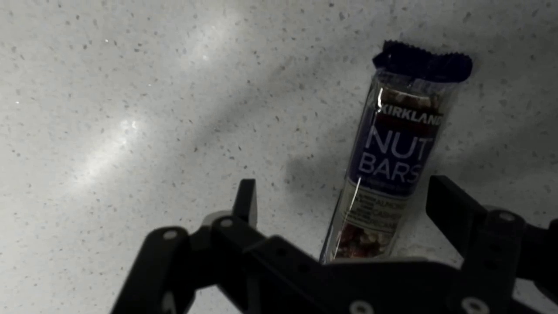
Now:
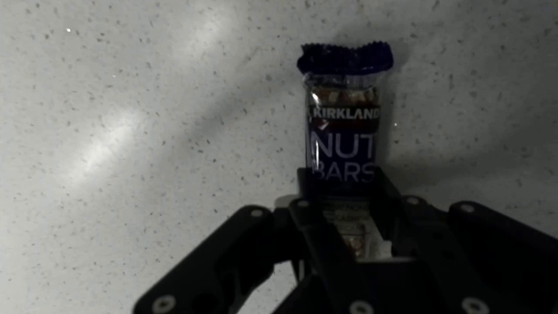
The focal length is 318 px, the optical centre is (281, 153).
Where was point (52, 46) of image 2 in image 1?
[90, 56]
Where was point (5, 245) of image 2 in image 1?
[33, 249]
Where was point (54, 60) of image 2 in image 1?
[91, 70]
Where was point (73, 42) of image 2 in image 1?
[111, 52]
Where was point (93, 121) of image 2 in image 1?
[126, 128]
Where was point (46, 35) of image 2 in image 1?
[84, 46]
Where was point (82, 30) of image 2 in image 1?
[120, 40]
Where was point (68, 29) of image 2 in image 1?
[106, 40]
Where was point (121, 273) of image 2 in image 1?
hidden
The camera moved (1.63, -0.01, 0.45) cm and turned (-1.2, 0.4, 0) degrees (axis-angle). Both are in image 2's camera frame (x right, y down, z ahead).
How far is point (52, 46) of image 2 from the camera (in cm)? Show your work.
Match in image 1: (90, 56)
Lens distortion: small
Corrected for the turn = (90, 56) rotated by (1.2, -0.4, 0) degrees = (86, 48)
Parallax in x = 86 - 52 = 34 px
Pixels from centre = 86 - 281 = -195 px
Depth = (focal length · move right - pixels from centre · move ahead) / parallax = (318 · 1.63 - (-195) · 0.45) / 34 = (518.34 - (-87.75)) / 34 = 606.09 / 34 = 17.8 cm
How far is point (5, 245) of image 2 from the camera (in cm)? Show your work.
Match in image 1: (33, 249)
Lens distortion: small
Corrected for the turn = (33, 249) rotated by (1.2, -0.4, 0) degrees = (31, 242)
Parallax in x = 31 - 5 = 26 px
Pixels from centre = 31 - 281 = -250 px
Depth = (focal length · move right - pixels from centre · move ahead) / parallax = (318 · 1.63 - (-250) · 0.45) / 26 = (518.34 - (-112.5)) / 26 = 630.84 / 26 = 24.3 cm
